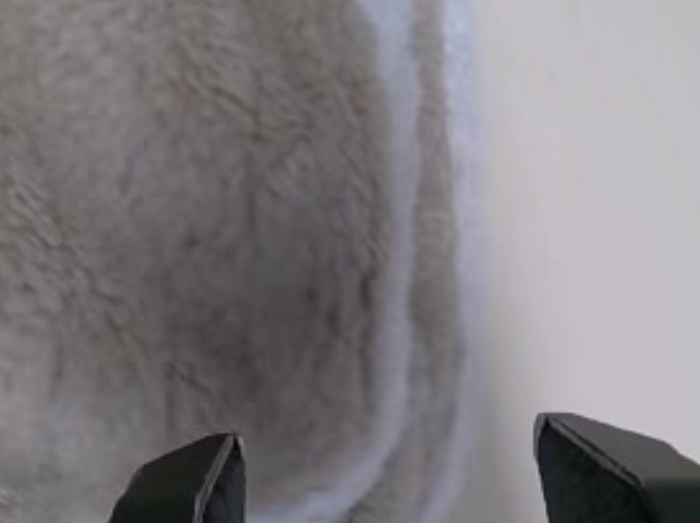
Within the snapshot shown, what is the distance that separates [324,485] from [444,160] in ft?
0.179

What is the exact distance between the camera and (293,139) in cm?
13.5

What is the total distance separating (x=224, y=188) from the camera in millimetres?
126

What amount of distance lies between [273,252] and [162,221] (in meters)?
0.015

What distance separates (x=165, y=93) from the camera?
12.5cm

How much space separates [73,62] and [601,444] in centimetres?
7.4

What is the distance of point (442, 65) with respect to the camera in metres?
0.160

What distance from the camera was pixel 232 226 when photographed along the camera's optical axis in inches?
4.96

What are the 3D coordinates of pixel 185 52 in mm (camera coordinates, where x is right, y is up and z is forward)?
(-20, 25, 128)

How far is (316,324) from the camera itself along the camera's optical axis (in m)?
0.130

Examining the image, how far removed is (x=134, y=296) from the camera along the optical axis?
0.383ft

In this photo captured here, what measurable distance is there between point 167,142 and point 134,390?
1.21 inches

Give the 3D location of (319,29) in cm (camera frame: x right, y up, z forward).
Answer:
(-0.4, 3.1, 14.3)

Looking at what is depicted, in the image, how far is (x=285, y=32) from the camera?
139 mm

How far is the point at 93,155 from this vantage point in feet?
0.387

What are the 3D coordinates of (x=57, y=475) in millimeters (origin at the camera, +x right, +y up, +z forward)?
(-31, -23, 106)
